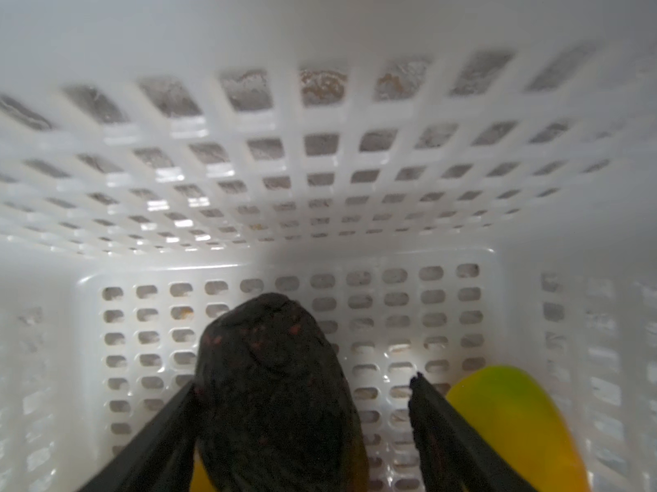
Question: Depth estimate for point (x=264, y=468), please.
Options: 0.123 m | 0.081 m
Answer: 0.081 m

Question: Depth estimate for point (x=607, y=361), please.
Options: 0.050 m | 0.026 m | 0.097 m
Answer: 0.097 m

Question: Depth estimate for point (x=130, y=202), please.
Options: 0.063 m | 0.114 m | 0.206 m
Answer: 0.063 m

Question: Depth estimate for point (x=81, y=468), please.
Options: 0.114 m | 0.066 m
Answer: 0.114 m

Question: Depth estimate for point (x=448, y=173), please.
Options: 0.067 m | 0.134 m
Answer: 0.067 m

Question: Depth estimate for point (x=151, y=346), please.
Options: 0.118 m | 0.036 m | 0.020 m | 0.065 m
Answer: 0.118 m

